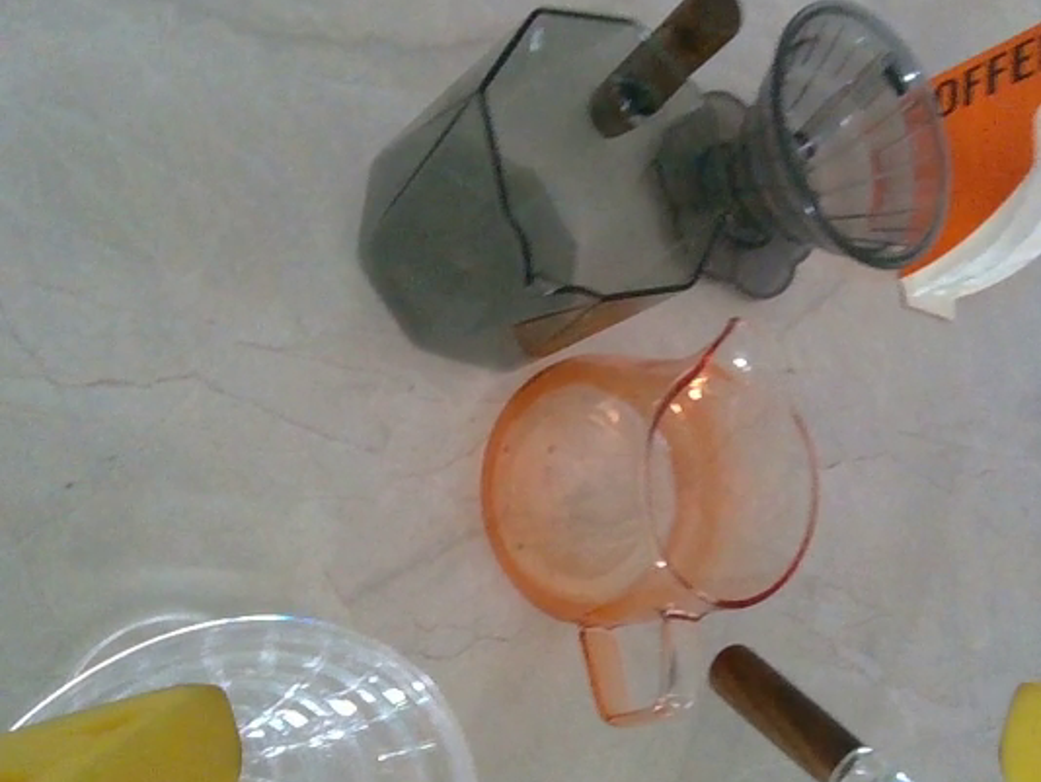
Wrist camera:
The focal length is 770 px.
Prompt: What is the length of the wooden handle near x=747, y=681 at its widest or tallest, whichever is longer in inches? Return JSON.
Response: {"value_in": 2}

